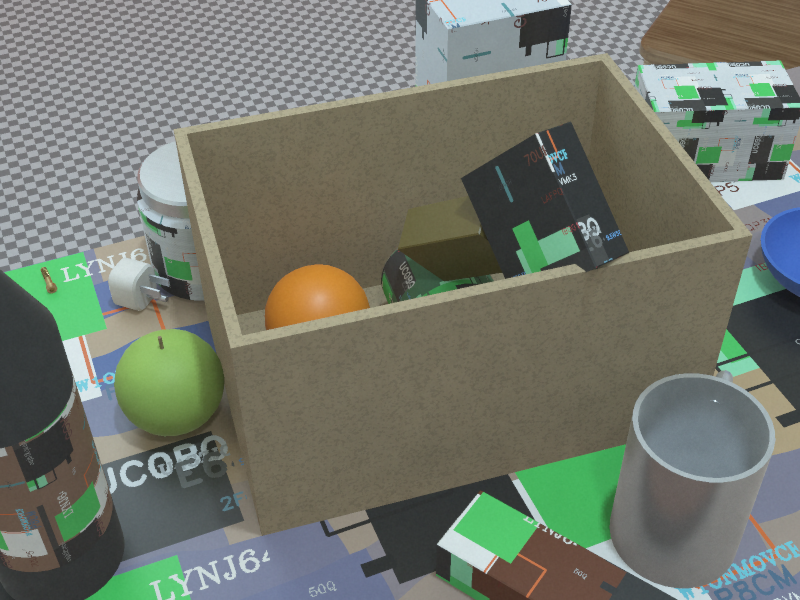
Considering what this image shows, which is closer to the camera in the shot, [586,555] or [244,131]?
[586,555]

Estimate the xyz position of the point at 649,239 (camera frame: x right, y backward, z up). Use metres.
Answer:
(0.168, -0.755, 0.041)

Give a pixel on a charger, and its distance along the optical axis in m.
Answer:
(135, 284), 0.818 m

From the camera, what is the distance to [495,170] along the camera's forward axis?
25.48 inches

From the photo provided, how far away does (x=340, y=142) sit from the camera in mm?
752

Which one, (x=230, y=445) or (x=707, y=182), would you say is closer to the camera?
(x=707, y=182)

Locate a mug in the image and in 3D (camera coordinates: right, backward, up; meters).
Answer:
(675,505), at (0.151, -0.617, -0.113)

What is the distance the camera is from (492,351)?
0.64 metres

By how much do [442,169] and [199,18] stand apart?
230.9 centimetres

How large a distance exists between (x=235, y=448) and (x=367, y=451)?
0.387 feet

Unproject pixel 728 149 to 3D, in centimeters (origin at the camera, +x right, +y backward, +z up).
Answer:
(26.9, -92.0, 12.3)

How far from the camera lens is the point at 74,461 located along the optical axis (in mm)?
600

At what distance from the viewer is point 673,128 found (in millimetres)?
903

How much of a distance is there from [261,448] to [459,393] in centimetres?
11.9

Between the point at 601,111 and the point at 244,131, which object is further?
the point at 601,111

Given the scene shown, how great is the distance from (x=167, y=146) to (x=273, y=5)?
2.27 m

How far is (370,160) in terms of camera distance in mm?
770

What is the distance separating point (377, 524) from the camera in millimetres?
703

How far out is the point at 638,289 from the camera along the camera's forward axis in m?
0.64
